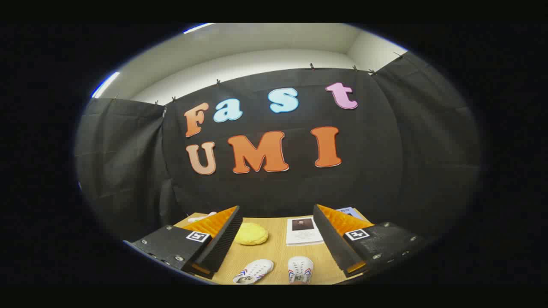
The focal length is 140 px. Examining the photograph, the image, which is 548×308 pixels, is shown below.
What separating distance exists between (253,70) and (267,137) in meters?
0.67

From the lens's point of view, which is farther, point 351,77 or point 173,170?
point 173,170

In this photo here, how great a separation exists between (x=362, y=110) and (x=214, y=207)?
1.33m

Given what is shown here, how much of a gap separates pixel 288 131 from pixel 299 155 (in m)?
0.18

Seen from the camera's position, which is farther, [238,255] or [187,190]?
[187,190]

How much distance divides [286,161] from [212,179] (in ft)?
1.76

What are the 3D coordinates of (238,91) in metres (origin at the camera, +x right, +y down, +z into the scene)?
(-0.275, -0.541, 0.850)

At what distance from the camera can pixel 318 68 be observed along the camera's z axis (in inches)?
30.93

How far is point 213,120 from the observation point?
0.88m

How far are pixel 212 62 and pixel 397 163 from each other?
5.948 feet

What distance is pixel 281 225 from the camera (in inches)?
29.73

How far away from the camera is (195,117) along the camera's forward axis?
2.934 feet

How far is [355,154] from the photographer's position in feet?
2.62

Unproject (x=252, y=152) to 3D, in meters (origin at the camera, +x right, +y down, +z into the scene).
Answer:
(-0.157, -0.050, 0.862)

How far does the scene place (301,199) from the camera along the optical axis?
850mm

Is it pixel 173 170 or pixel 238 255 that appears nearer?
pixel 238 255

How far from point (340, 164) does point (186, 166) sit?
1.10 meters

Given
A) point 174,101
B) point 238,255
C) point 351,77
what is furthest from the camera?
point 174,101

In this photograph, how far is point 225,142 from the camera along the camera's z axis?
2.879 ft

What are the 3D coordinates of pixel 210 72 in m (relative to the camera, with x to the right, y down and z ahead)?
(-0.587, -0.873, 0.884)

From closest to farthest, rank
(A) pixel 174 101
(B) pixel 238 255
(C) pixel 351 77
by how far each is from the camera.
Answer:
(B) pixel 238 255
(C) pixel 351 77
(A) pixel 174 101

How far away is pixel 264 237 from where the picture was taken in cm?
53.5

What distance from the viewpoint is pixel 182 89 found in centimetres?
90.1
